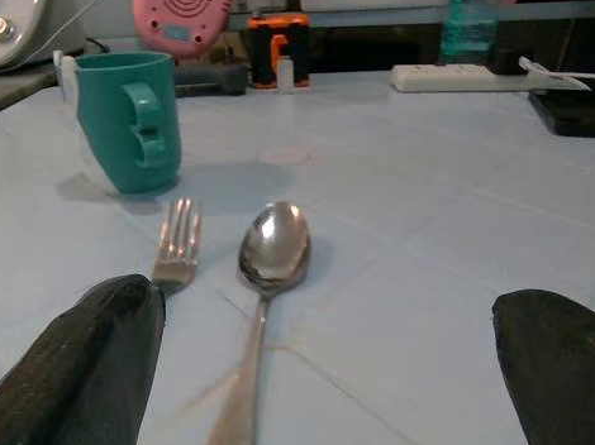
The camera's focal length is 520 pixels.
Confirm or deny: the silver fork at <179, 245> is wider than 4 centimetres.
1. Yes 2. No
=> 2. No
What depth would a depth sensor at the camera report for the silver fork at <179, 245>?
1. 30 centimetres 2. 45 centimetres 3. 20 centimetres
=> 1. 30 centimetres
